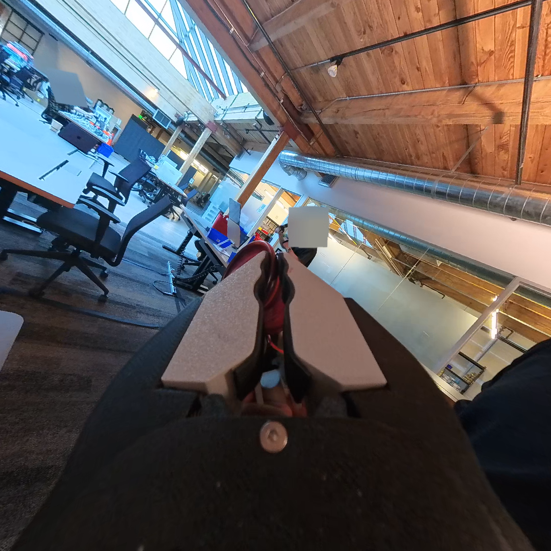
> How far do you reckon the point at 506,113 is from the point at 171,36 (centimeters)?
About 616.5 cm
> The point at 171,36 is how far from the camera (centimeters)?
About 480.2 cm
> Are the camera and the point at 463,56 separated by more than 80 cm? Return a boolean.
True
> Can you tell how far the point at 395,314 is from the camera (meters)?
About 3.172 m
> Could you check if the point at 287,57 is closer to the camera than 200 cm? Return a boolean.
False
